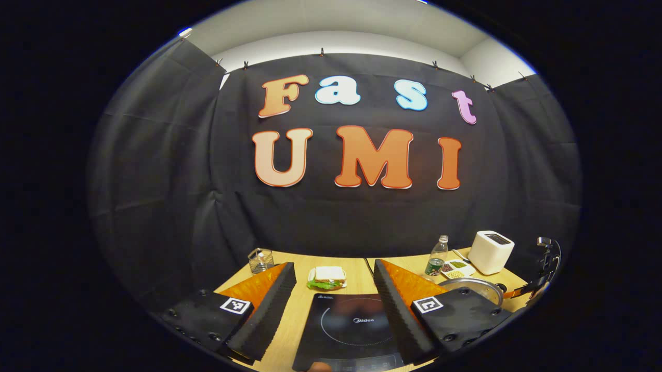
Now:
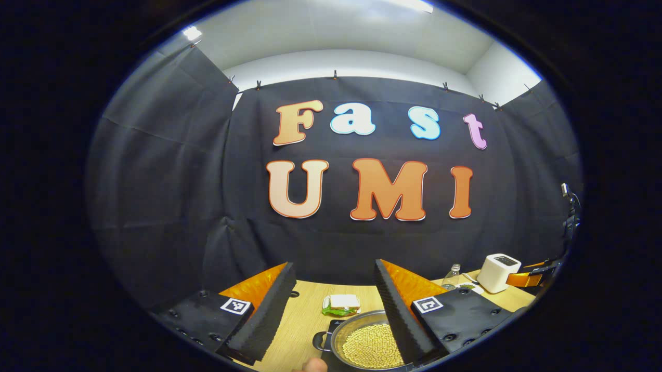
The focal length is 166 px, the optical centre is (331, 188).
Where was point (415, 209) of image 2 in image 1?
[401, 176]
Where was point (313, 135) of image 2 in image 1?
[298, 106]
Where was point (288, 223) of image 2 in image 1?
[274, 193]
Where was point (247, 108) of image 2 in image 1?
[234, 87]
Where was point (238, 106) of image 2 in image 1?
[225, 86]
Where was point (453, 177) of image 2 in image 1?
[440, 148]
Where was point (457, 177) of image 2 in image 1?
[445, 148]
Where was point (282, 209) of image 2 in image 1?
[267, 178]
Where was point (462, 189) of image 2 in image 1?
[449, 160]
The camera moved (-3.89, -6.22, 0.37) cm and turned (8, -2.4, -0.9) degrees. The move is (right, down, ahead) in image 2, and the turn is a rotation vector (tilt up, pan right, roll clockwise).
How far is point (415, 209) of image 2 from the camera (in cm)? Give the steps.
Same point in image 1: (401, 176)
Lens distortion: too large to triangulate
Depth ≈ 68.2 cm
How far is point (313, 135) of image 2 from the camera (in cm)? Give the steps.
Same point in image 1: (298, 106)
Lens distortion: too large to triangulate
Depth ≈ 81.6 cm
